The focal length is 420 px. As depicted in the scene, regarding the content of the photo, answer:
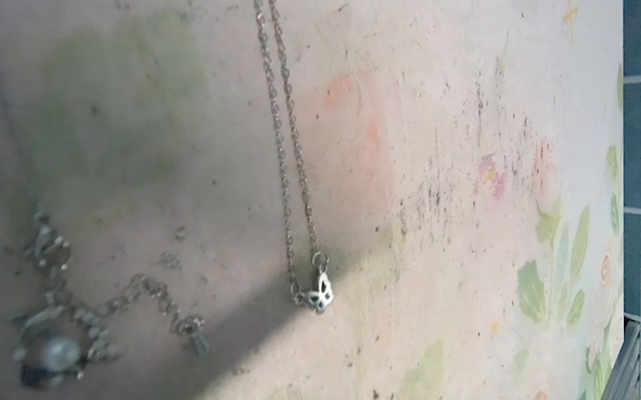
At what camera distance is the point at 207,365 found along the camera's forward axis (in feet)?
0.33

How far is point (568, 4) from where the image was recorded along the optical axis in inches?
8.94

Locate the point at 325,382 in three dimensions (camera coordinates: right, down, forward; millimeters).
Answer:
(2, 51, 126)

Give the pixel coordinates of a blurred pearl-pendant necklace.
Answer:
(52,350)

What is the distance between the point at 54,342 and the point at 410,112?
113 mm

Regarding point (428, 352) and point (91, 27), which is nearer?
point (91, 27)

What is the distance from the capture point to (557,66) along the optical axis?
0.23 meters

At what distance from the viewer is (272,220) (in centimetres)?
10.9

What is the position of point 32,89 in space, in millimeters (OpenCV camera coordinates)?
(-48, -17, 75)

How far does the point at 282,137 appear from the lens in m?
0.11

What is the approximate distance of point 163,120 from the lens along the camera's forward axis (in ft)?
0.29

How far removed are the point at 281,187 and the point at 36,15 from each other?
0.188 feet

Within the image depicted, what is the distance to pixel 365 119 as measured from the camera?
0.419 ft

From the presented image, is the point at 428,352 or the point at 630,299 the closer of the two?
the point at 428,352

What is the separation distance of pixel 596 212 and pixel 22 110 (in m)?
0.34

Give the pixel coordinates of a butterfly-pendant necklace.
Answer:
(322, 290)

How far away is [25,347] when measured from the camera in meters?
0.08

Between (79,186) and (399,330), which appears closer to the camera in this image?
(79,186)
